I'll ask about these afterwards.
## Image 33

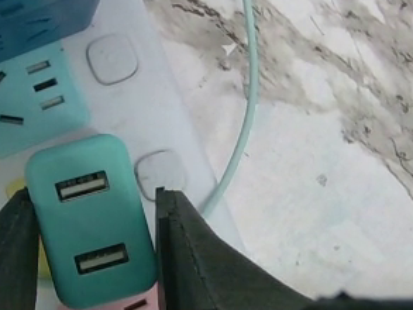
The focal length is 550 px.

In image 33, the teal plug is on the left.
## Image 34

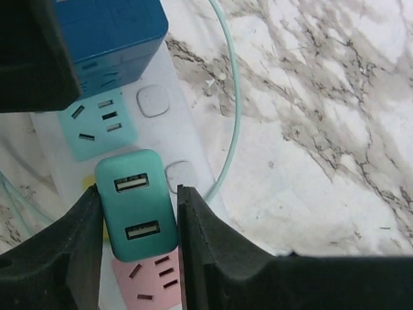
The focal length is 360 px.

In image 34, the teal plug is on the left.
